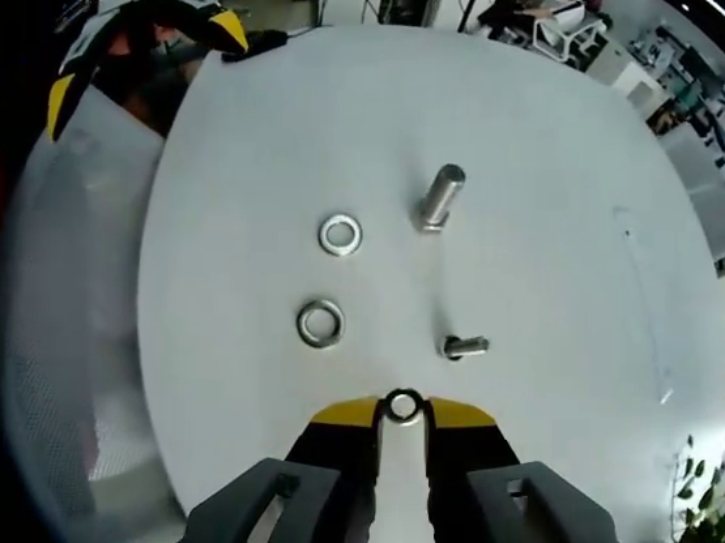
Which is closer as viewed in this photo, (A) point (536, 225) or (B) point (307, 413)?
(B) point (307, 413)

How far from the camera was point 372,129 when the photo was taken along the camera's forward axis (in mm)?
262

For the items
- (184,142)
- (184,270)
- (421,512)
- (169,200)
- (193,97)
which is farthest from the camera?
(193,97)

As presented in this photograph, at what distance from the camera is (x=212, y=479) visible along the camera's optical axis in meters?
0.153

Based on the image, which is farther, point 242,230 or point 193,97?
point 193,97

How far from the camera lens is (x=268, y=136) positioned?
0.254 meters

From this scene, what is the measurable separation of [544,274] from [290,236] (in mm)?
230

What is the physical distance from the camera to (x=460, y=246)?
0.736 ft

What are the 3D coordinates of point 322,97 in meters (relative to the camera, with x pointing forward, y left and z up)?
(0.277, 0.052, 0.203)

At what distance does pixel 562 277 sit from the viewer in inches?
8.74

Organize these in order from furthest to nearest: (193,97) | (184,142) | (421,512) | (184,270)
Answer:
(193,97) → (184,142) → (184,270) → (421,512)

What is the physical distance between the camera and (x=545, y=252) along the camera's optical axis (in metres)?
0.229

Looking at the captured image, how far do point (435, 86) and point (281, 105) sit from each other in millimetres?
197

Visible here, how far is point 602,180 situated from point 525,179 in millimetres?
174

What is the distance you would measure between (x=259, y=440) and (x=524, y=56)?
0.754m

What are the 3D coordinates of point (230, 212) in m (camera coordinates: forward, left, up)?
(0.225, 0.119, 0.053)

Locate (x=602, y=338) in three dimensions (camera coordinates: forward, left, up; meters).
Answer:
(0.204, -0.250, -0.070)

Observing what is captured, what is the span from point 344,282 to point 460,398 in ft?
0.413

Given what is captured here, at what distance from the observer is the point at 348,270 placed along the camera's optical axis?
0.212 m

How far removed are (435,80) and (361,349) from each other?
0.350 meters

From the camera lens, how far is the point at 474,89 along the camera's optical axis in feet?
1.004

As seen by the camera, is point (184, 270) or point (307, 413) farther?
point (184, 270)

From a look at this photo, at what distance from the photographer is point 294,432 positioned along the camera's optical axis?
173 millimetres
